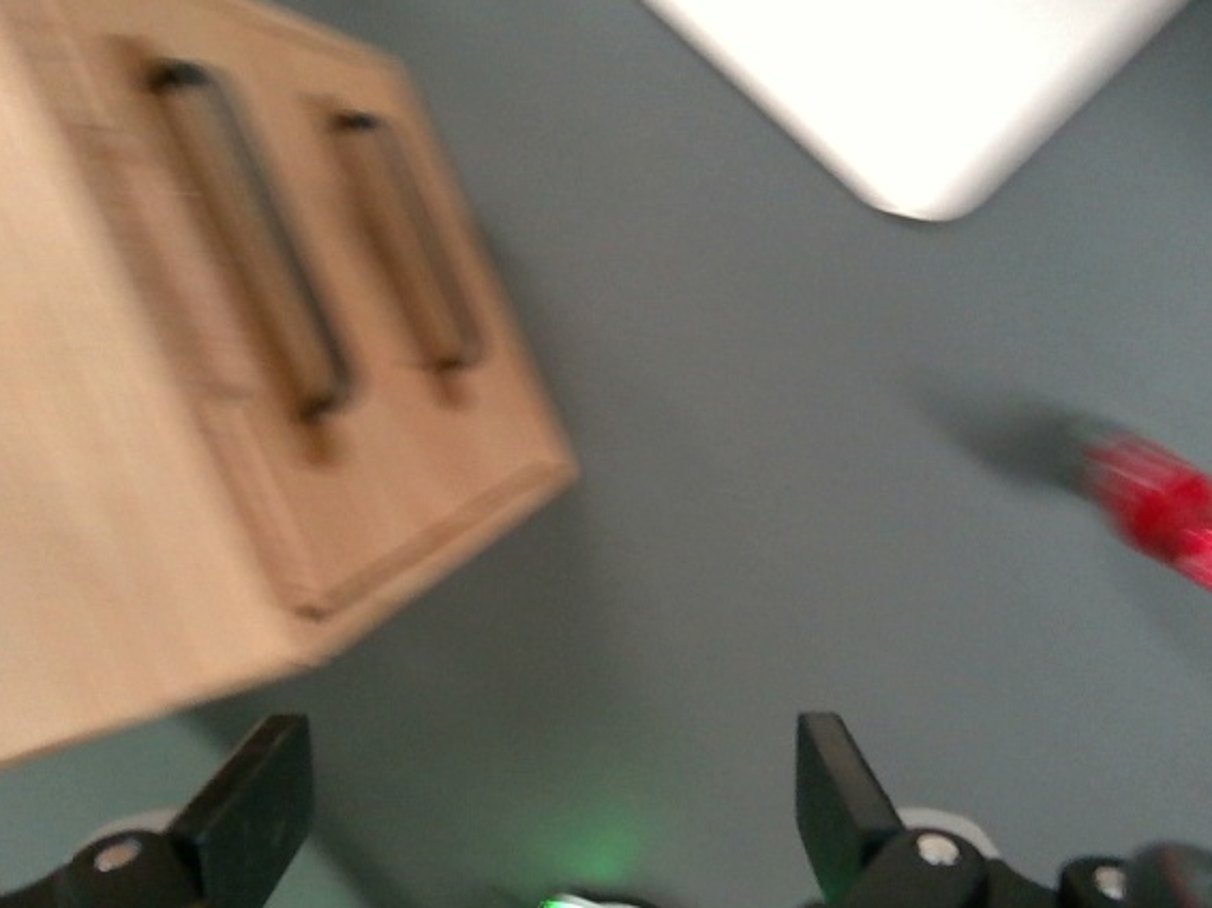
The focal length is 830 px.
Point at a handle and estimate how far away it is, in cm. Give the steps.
Pixel: (204, 112)
Endpoints: (178, 61), (336, 408)
Size in the image = √((336 − 178)² + (408 − 61)²) = 381 px
Physical size ≈ 16.0 cm
Depth = focal length × physical size ÷ size in the image = 830 × 16.0 ÷ 381 = 34.9 cm
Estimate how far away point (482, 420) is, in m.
0.536
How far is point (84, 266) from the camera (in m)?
0.305
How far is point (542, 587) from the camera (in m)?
0.678
